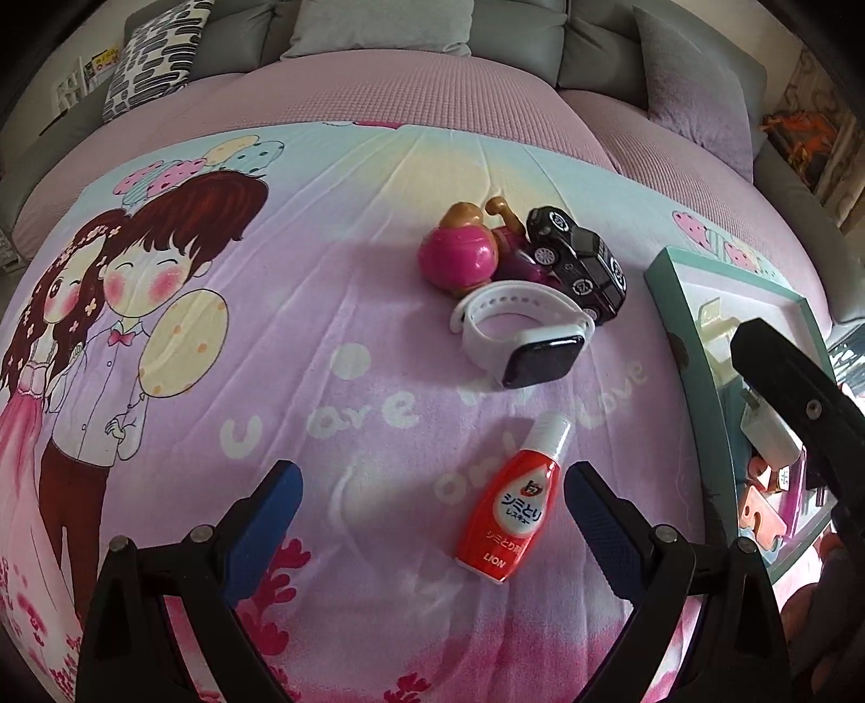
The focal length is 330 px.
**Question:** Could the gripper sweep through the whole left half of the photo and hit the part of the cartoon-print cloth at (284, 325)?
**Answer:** yes

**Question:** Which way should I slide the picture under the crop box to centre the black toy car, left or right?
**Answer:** left

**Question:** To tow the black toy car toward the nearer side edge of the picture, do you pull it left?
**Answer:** no

